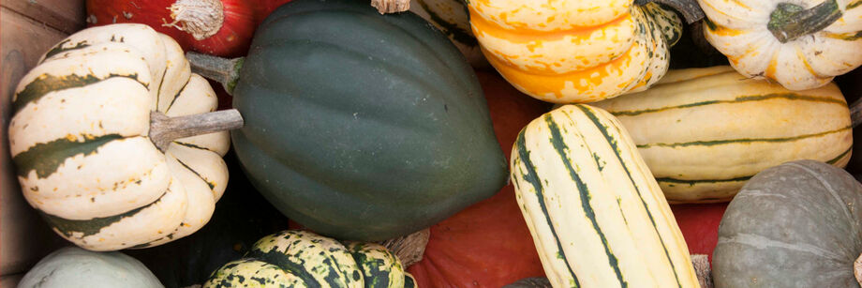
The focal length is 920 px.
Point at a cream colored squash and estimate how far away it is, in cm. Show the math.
Position in the image: (113, 141)
Edges: (70, 36), (158, 244)
Apparent size = √((158 − 70)² + (244 − 36)²) = 226 px
True size ≈ 11.5 cm
Distance = focal length × true size ÷ apparent size = 920 × 11.5 ÷ 226 = 46.8 cm
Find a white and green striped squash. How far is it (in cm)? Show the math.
Position in the image: (730, 129)
Edges: (595, 105), (850, 126)
Apparent size = √((850 − 595)² + (126 − 105)²) = 256 px
True size ≈ 16.0 cm
Distance = focal length × true size ÷ apparent size = 920 × 16.0 ÷ 256 = 57.5 cm
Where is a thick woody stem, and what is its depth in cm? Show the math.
Position in the image: (190, 126)
Edges: (149, 132), (242, 117)
Apparent size = √((242 − 149)² + (132 − 117)²) = 94 px
True size ≈ 5.1 cm
Distance = focal length × true size ÷ apparent size = 920 × 5.1 ÷ 94 = 49.9 cm
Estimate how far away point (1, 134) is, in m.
0.465
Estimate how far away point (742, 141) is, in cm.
57.2
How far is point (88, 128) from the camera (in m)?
0.454
